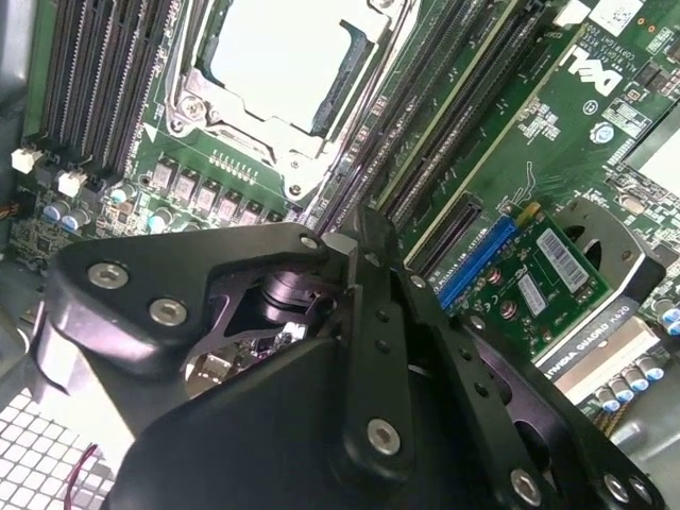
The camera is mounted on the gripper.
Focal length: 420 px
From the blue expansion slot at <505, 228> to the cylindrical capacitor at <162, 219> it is 151 mm.
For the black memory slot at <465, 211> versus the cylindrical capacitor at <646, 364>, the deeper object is the cylindrical capacitor.
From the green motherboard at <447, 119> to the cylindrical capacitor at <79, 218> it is 173 mm.
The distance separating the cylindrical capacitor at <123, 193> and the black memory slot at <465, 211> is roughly 150 mm.
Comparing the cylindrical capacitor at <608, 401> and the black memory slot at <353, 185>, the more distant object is the cylindrical capacitor.
